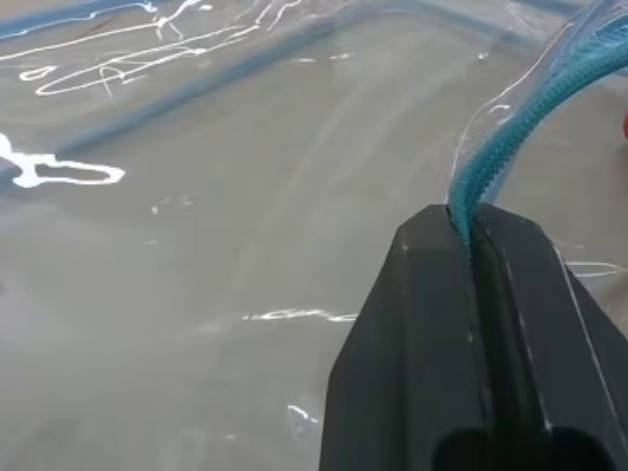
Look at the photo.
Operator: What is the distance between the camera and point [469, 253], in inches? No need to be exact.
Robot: roughly 3 in
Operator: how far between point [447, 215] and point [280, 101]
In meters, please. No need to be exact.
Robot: roughly 0.15 m
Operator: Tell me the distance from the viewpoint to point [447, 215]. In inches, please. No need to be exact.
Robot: roughly 3 in
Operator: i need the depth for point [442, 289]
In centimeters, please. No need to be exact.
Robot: roughly 7 cm
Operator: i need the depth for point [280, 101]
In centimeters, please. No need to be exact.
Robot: roughly 23 cm
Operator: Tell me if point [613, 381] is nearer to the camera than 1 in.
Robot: nope
